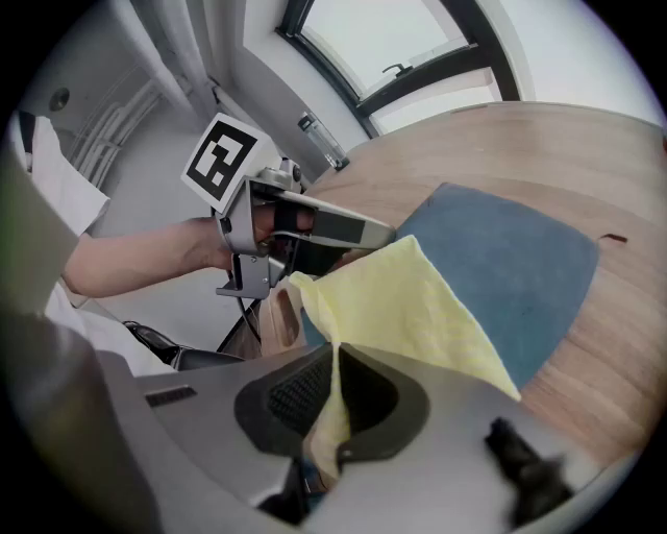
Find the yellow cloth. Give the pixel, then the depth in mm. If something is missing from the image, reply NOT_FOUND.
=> (396, 304), 112 mm
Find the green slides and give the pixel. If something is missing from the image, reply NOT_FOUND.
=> NOT_FOUND
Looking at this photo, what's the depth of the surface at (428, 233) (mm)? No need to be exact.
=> 121
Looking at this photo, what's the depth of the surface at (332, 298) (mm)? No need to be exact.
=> 130
